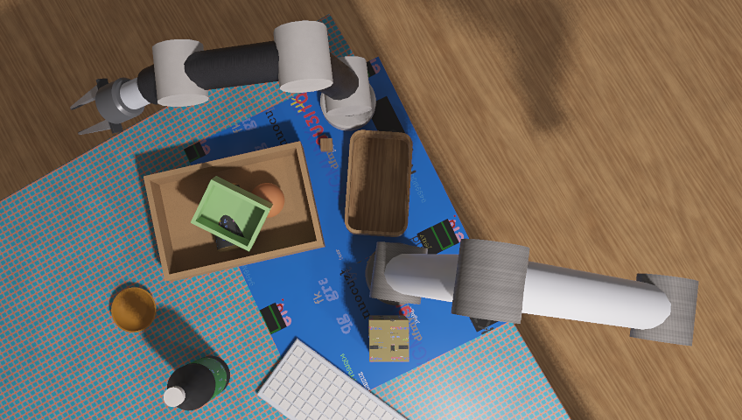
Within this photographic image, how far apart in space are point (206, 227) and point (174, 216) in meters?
0.141

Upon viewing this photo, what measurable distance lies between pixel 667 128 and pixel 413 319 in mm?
1345

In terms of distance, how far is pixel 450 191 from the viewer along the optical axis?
2.523m

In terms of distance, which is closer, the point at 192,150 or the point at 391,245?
the point at 391,245

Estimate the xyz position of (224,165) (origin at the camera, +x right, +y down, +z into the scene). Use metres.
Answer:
(-0.278, -0.084, 1.566)

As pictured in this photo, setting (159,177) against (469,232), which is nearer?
(159,177)

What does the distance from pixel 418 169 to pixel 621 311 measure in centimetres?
56.8

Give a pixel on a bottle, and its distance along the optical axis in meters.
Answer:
(197, 383), 1.365 meters

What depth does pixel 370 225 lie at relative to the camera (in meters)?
1.605

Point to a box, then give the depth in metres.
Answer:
(388, 339), 1.401 metres

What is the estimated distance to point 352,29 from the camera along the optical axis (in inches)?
101.13

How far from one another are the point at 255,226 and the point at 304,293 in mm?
165

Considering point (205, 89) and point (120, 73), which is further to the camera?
point (120, 73)

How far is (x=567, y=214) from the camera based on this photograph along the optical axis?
2.517m

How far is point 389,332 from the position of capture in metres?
1.402

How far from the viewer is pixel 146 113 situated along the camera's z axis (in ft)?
8.348

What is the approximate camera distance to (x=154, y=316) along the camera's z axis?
1.574m

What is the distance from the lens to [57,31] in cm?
256.7

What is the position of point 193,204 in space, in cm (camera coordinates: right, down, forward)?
(-34.6, -1.1, 160.9)
